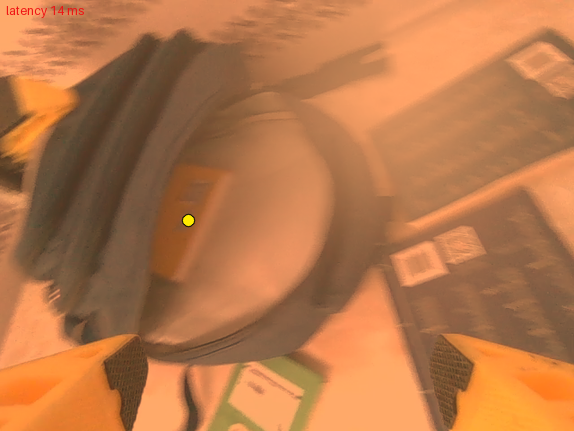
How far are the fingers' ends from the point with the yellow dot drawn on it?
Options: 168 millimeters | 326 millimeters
326 millimeters
